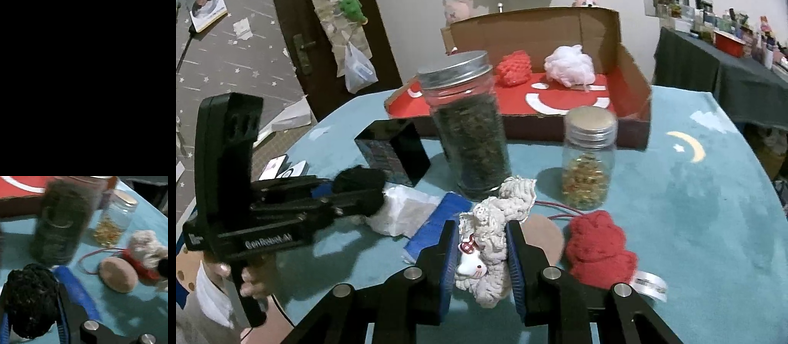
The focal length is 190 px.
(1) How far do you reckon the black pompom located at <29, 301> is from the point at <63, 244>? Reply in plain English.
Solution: Straight line: 0.107 m.
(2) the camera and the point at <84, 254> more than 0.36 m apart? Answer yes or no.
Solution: No.
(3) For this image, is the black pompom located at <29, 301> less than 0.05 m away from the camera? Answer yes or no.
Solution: No.
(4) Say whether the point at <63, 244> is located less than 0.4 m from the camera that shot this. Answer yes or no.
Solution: Yes.
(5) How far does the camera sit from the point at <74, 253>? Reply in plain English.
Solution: Estimated at 0.220 m.
